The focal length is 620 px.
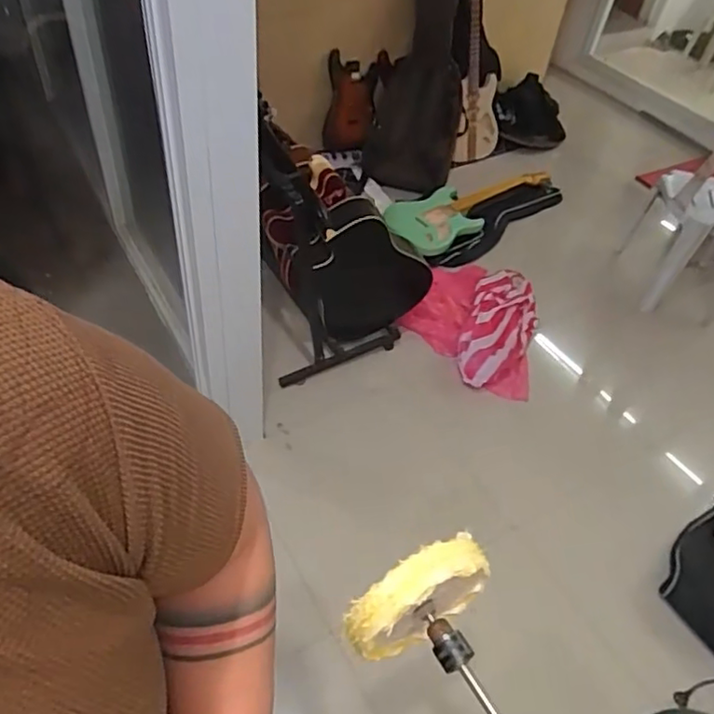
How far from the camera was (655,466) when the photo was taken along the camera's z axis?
2029 millimetres

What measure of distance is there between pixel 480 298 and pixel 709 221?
94.6 cm

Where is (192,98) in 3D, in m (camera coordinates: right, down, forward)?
(-0.344, -0.541, 1.289)

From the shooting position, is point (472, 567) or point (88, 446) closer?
point (88, 446)

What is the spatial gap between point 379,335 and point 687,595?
3.994 feet

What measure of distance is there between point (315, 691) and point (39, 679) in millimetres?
1439

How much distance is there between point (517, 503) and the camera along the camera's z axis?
181.5 cm

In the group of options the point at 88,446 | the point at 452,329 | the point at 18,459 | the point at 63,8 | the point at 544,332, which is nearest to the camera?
the point at 18,459

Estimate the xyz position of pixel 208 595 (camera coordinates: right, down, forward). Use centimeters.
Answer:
(-10.4, 16.7, 43.3)

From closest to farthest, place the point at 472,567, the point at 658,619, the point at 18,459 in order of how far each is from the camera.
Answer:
the point at 18,459 → the point at 472,567 → the point at 658,619

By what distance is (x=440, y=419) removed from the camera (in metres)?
2.041

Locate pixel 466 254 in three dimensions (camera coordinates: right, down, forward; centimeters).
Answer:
(47.1, -44.3, 265.1)

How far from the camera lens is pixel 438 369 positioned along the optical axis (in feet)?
7.077

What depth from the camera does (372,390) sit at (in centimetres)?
210.9

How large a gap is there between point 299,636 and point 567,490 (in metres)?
0.903

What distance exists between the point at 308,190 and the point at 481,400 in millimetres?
902

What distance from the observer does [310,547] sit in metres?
1.691

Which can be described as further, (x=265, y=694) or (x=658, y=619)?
(x=658, y=619)

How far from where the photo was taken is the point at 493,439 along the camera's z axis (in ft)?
6.465

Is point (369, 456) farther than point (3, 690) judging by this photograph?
Yes

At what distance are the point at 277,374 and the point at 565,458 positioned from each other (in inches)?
38.63

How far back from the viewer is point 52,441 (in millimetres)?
211

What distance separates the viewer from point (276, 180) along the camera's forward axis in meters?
1.670
